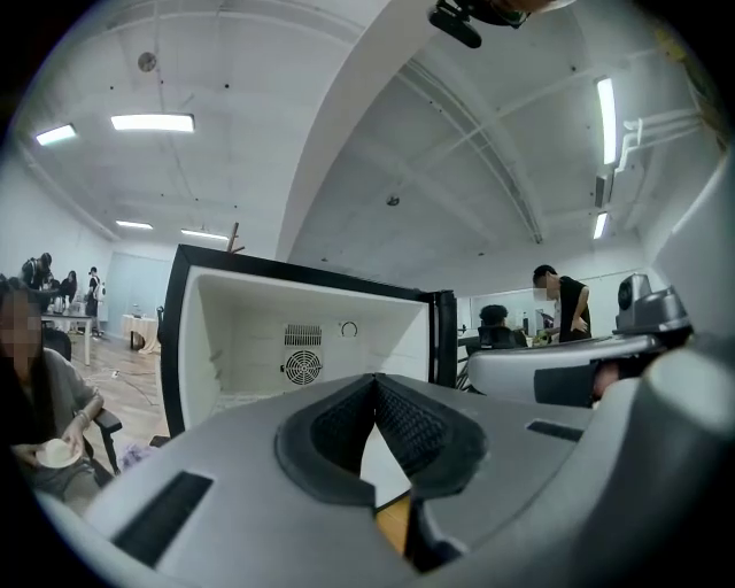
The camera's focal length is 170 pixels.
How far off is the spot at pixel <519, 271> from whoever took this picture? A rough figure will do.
About 4.0 m.
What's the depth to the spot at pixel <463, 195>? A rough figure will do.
About 2.7 m.
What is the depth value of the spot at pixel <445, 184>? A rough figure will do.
About 2.5 m.
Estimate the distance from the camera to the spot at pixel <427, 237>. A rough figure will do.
About 4.0 m.
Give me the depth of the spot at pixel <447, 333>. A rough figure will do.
About 0.3 m.
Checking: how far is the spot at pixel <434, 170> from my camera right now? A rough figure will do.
About 2.2 m.
